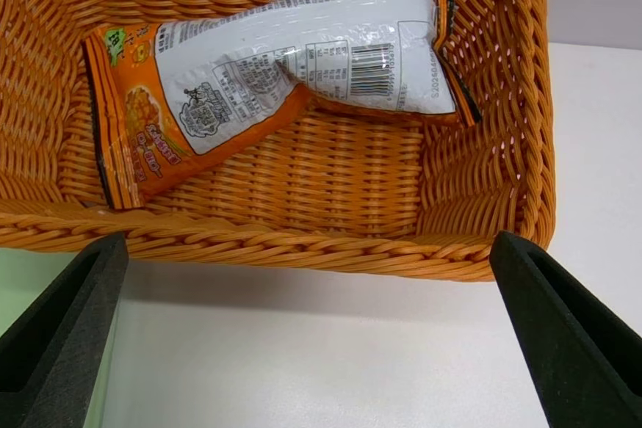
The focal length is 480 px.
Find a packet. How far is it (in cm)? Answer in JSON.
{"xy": [201, 83], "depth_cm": 23.4}
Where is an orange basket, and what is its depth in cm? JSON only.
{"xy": [365, 195], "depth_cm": 29.0}
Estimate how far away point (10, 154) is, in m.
0.255
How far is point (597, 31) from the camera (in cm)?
33.0
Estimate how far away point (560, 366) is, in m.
0.087
